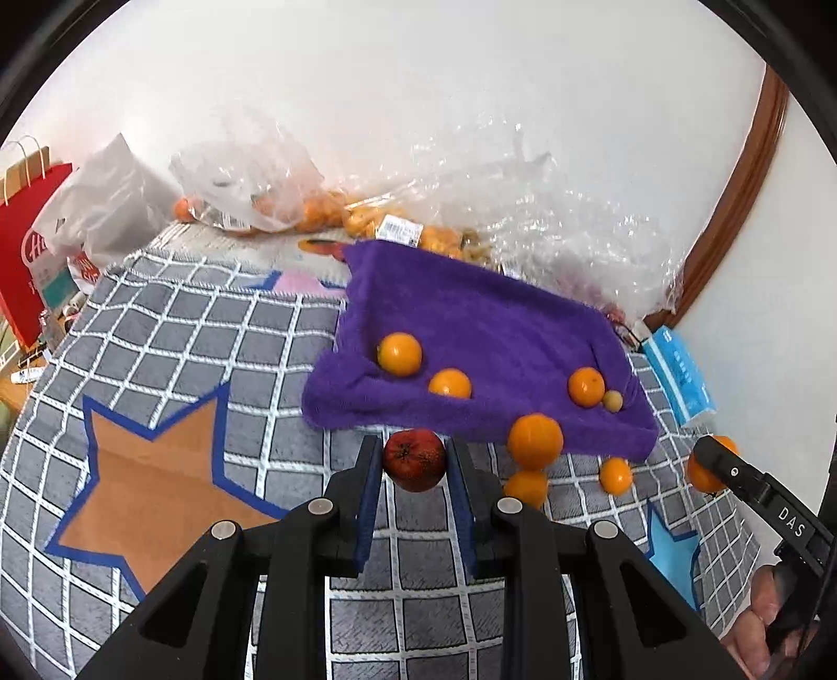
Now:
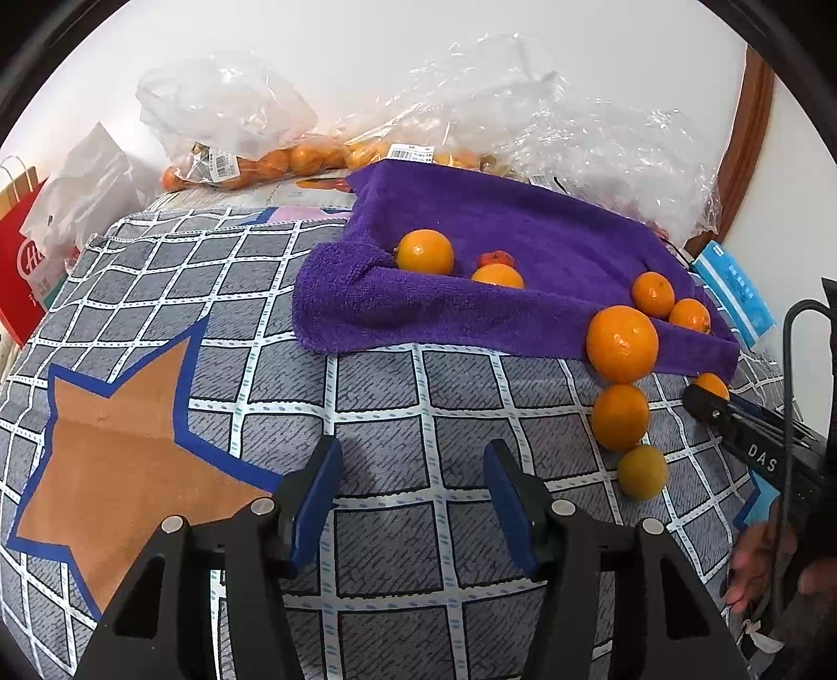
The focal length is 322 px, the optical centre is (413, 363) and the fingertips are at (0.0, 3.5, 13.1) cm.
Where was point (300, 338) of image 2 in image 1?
[306, 418]
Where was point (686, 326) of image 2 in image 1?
[607, 415]
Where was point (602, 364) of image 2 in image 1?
[516, 455]
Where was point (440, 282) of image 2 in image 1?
[407, 392]
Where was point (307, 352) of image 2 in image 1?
[310, 427]
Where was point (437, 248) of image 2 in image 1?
[409, 350]
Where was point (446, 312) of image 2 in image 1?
[410, 410]
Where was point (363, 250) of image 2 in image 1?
[356, 361]
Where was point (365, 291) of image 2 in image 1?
[356, 395]
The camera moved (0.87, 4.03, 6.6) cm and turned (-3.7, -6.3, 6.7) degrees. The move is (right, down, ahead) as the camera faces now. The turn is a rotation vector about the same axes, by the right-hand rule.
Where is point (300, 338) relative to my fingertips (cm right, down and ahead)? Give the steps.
Same point in image 1: (306, 418)
Lens distortion: too large to triangulate
Depth by eye ≈ 14.3 cm
Right of the camera ≈ -5.2 cm
Down from the camera ≈ -1.1 cm
Offset = (right, down, depth) - fingertips = (-5.2, -1.1, 14.3) - (0.0, 3.5, 13.1) = (-5.2, -4.6, 1.2) cm
Would the fingertips close on that exact spot? no
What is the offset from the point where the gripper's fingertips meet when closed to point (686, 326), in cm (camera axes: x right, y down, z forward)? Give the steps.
Same point in image 1: (607, 415)
Lens distortion: too large to triangulate
Depth by eye ≈ 18.2 cm
Right of the camera ≈ 21.2 cm
Down from the camera ≈ -2.9 cm
Offset = (right, down, depth) - fingertips = (21.2, -2.9, 18.2) - (0.0, 3.5, 13.1) = (21.2, -6.4, 5.1) cm
Would the fingertips close on that exact spot? no
